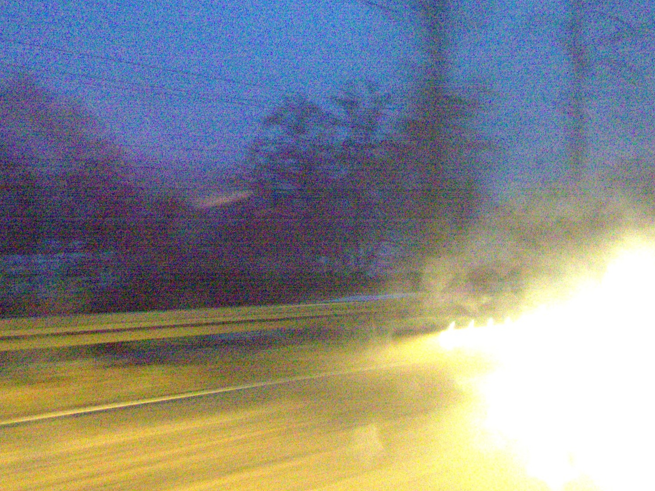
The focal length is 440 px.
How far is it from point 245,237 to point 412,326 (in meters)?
28.5

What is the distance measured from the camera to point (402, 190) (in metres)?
10.8

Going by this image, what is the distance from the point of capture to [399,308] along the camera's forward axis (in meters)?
6.59

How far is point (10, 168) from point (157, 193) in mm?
14031

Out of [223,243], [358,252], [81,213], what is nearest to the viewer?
[223,243]

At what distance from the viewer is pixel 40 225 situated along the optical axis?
39.2m

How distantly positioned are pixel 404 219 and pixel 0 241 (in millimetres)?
35374

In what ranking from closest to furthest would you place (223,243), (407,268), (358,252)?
(407,268) < (223,243) < (358,252)

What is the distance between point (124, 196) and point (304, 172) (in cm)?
1700

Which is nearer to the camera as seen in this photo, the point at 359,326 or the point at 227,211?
the point at 359,326

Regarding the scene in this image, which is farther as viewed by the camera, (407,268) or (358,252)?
(358,252)

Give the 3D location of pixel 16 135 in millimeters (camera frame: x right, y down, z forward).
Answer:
(-23553, -8048, 35298)

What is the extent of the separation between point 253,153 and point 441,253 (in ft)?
119

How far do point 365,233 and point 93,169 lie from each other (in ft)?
79.8

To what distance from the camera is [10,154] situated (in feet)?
112

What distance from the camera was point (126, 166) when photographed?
41248 mm

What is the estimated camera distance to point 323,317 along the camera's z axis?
19.7 ft

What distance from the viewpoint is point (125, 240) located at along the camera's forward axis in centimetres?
2939

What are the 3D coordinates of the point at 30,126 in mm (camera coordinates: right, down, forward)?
(-23989, -9257, 37522)

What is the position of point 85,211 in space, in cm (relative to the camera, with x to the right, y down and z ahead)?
(-2175, -300, 4144)

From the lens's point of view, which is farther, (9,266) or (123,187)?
(123,187)

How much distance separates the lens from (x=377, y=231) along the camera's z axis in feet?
171

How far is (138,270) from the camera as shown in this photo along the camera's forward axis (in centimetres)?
3541
